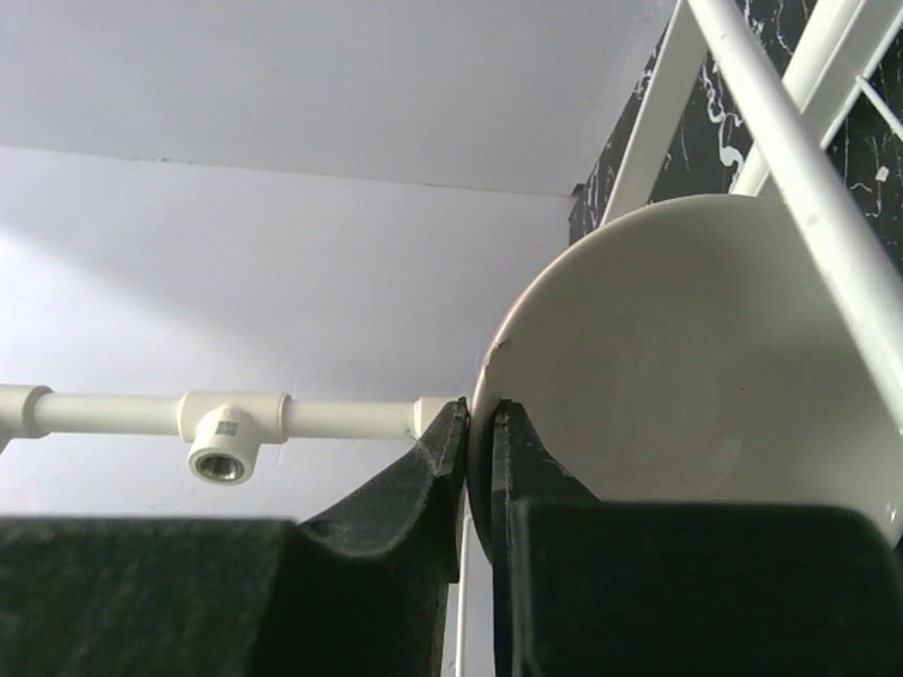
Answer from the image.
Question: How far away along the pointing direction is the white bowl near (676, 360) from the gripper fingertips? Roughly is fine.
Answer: I'd say 0.02 metres.

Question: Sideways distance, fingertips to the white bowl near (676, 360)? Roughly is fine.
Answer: I'd say 0.05 metres right.

